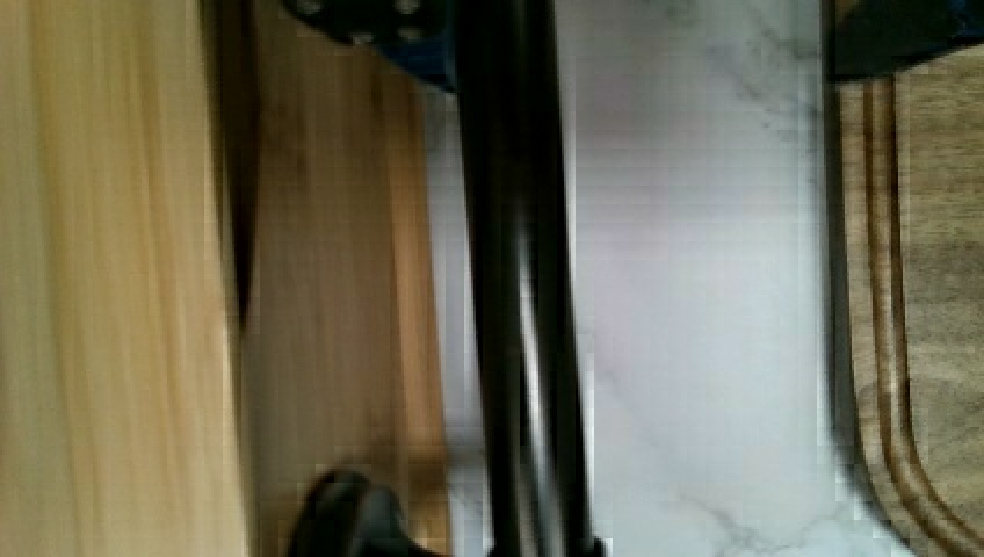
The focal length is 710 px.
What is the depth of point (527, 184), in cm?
14.2
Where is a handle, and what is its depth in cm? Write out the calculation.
Pixel: (518, 288)
Endpoints: (475, 282), (570, 275)
Span in pixels = sqrt((570 - 475)^2 + (282 - 275)^2) = 95 px
Actual span: about 2.0 cm
Distance = focal length * actual span / span in pixels = 710 * 2.0 / 95 = 14.9 cm
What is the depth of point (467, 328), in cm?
23.2
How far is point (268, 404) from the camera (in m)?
0.124
